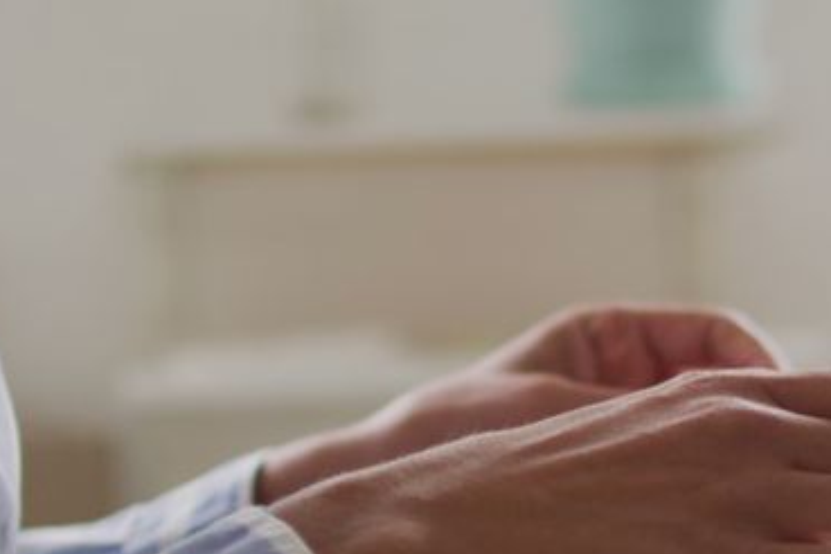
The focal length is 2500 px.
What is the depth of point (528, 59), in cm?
161.0
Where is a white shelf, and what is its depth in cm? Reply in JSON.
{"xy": [476, 138], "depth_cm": 146.1}
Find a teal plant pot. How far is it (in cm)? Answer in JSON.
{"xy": [660, 1], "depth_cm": 143.6}
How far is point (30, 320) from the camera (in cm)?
160.7
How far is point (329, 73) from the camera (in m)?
1.59
